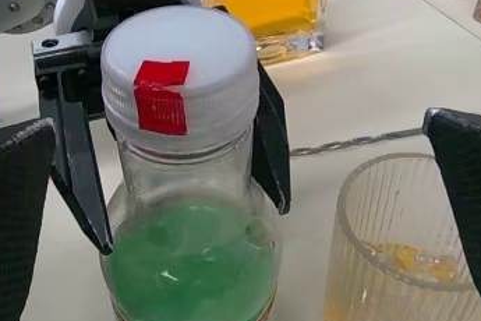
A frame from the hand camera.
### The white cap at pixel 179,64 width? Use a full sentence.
From the image, the width of the white cap at pixel 179,64 is estimated at 35 mm.

